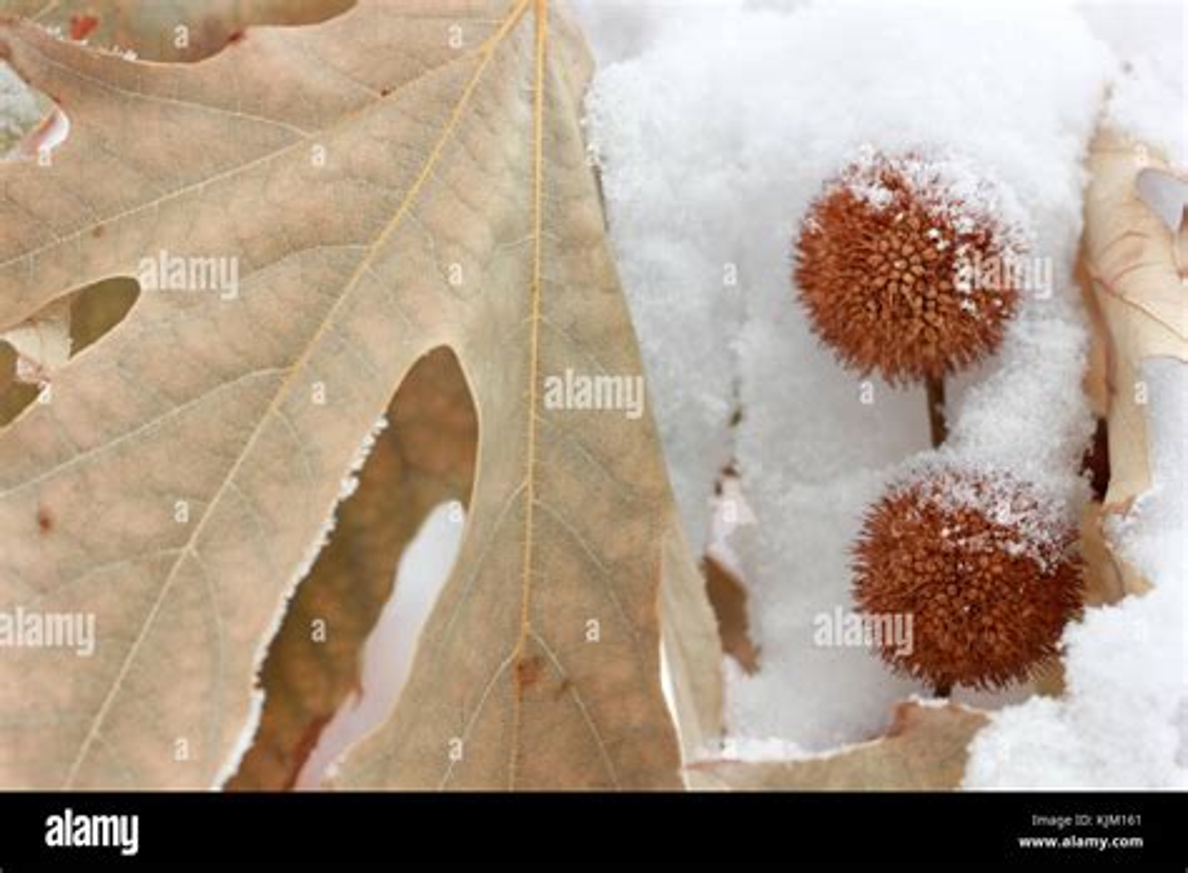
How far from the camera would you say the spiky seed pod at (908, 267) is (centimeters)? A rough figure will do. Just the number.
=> 27
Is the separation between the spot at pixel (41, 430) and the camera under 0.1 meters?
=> no
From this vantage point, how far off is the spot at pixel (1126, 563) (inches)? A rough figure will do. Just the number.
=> 10
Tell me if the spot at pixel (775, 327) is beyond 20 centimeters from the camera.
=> yes
